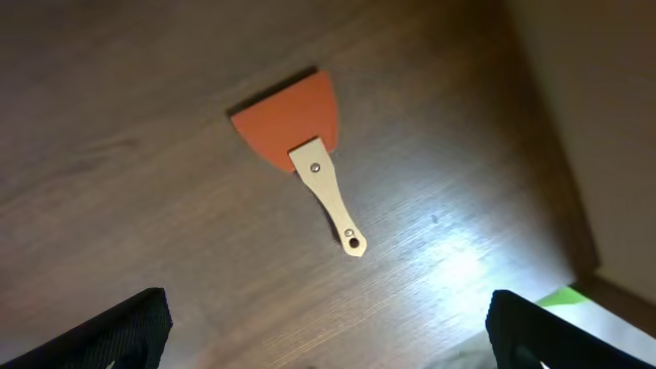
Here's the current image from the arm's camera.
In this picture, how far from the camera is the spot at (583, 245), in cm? Depth: 38.4 centimetres.
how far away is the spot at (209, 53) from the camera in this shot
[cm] That's 30.7 centimetres.
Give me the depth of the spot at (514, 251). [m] The camera is 0.377 metres from the spot at (514, 251).
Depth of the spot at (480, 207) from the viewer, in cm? The depth is 36.3 centimetres.
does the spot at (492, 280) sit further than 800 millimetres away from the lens Nope.
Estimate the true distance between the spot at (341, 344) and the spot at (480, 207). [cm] approx 22.0 centimetres
